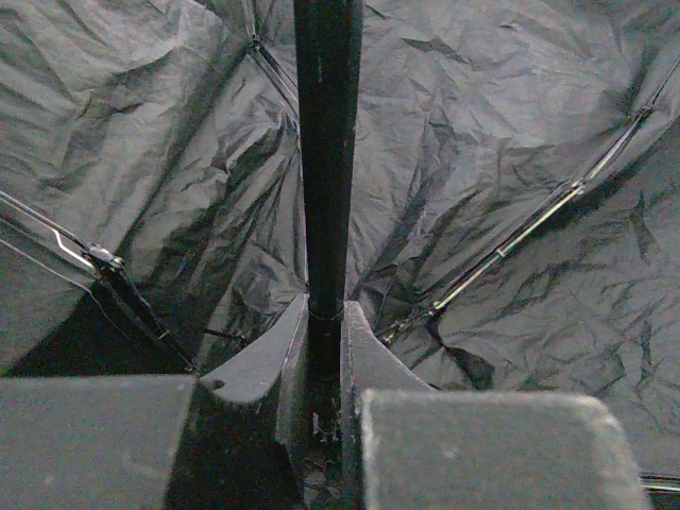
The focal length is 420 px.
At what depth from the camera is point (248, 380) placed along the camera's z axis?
0.077m

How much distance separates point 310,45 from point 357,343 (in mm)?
65

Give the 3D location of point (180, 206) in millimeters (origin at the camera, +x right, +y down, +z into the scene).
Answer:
(-174, -57, 443)

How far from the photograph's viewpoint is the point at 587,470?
3.1cm

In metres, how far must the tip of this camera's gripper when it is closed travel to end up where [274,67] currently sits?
0.364

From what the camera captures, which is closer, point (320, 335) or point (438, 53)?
point (320, 335)

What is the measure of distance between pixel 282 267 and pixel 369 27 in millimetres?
268

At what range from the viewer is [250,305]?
466 millimetres

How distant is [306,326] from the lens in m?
0.114

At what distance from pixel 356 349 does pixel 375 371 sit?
14mm

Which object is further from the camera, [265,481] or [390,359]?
[390,359]

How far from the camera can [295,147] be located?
44.6 centimetres

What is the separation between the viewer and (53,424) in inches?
1.26

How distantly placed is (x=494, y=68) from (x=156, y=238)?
40.1 centimetres

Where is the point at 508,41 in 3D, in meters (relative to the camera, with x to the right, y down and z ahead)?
(0.178, -0.234, 0.442)

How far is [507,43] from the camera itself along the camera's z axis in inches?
17.41

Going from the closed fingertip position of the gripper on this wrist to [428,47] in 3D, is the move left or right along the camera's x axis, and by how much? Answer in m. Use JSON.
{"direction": "right", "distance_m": 0.097}

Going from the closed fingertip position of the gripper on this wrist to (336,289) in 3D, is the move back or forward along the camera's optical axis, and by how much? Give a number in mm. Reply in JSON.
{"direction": "back", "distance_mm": 39}

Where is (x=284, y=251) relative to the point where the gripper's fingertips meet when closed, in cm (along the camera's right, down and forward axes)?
(-5.8, -2.8, 31.0)

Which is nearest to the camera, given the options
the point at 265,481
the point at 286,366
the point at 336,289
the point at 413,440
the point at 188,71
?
the point at 413,440

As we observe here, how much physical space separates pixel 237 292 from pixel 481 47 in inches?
14.89

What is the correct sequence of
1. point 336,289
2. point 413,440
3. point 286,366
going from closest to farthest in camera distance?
point 413,440
point 286,366
point 336,289

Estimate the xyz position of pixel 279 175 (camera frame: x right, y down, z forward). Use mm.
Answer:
(-68, -91, 452)

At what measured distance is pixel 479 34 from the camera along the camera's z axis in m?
0.442

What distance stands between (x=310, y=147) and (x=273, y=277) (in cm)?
39.5

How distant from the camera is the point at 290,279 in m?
0.458

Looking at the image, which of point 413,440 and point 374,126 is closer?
point 413,440
